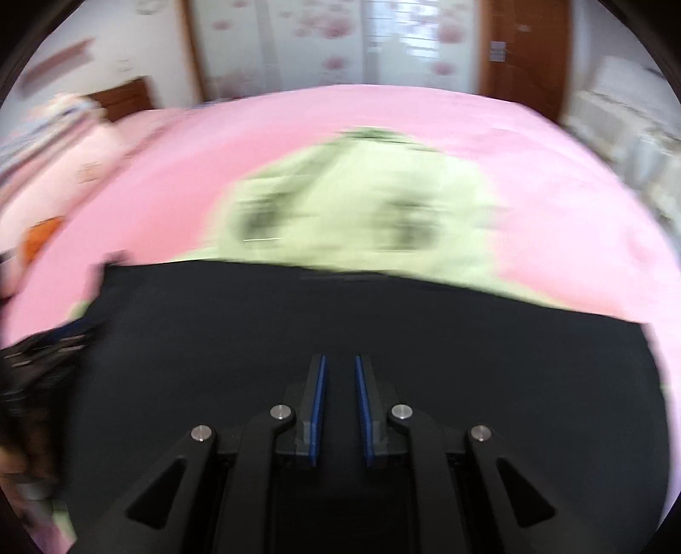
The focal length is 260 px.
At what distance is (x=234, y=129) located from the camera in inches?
21.67

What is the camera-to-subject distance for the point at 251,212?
208 mm

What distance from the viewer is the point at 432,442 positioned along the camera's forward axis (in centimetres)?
6.2

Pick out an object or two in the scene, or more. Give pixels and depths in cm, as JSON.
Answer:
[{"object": "green garment", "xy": [362, 196], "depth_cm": 20.6}, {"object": "black garment", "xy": [297, 323], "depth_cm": 14.0}]

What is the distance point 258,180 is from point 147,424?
23.6 cm

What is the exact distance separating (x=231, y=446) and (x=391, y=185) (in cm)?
20.9

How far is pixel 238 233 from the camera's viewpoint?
19.9 centimetres

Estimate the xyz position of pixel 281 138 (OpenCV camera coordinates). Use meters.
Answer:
(-0.113, -0.296, 0.424)

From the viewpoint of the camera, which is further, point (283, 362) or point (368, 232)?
point (368, 232)

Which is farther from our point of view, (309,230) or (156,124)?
(156,124)

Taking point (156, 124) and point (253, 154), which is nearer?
point (253, 154)

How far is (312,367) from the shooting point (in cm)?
10.2

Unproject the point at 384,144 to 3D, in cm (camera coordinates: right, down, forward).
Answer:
(4.8, -16.3, 24.9)

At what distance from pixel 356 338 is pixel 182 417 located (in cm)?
10.5

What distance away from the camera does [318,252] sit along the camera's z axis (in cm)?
19.4

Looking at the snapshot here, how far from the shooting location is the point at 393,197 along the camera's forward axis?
7.71 inches

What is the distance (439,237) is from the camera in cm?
17.1

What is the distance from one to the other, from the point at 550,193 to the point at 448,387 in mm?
340
